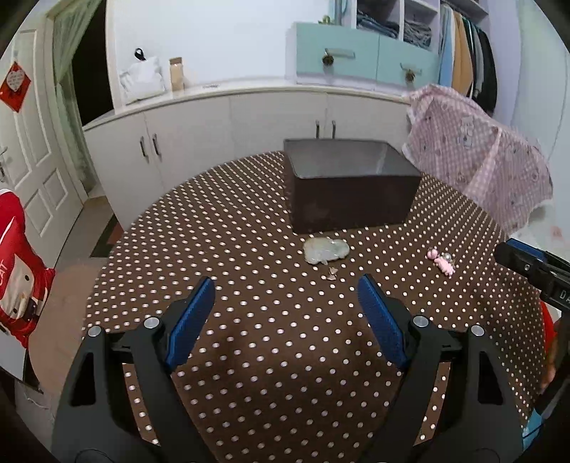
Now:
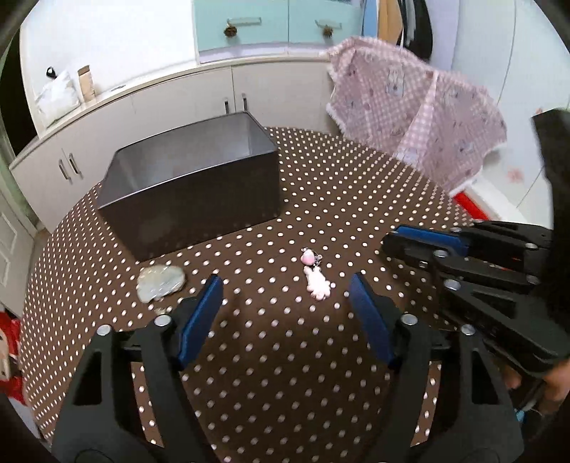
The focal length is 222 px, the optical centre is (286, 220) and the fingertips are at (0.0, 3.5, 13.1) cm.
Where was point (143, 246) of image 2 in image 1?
[302, 222]
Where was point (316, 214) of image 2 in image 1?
[427, 227]
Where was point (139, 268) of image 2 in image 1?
[298, 237]
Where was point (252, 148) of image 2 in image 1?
[385, 170]
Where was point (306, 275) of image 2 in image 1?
[437, 263]
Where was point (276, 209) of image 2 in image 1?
[404, 217]
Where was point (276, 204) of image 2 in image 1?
[405, 213]
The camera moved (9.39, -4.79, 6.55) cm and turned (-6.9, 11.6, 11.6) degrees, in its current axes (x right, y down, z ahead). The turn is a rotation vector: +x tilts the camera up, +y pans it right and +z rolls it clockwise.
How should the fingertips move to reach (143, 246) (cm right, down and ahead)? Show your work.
In image 1: (302, 222)
Lens distortion: too large to triangulate
Estimated depth: about 15.1 cm
Right of the camera: about -11.6 cm
Down from the camera: about 2.2 cm
From the fingertips = (right, down, depth) - fingertips = (-11.6, 2.2, 15.1) - (0.0, 3.5, 13.1) = (-11.6, -1.3, 2.0) cm
Between the fingers? no
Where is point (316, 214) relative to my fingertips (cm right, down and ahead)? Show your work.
In image 1: (427, 227)
Lens distortion: too large to triangulate
Estimated depth: about 19.8 cm
Right of the camera = (x - centre x) * depth / focal length = (316 - 286) * 19.8 / 222 = 2.7 cm
Down from the camera = (y - centre y) * depth / focal length = (214 - 220) * 19.8 / 222 = -0.5 cm
From the fingertips = (right, down, depth) - fingertips = (2.7, -0.5, 19.8) - (0.0, 3.5, 13.1) = (2.7, -4.0, 6.7) cm
Between the fingers? no
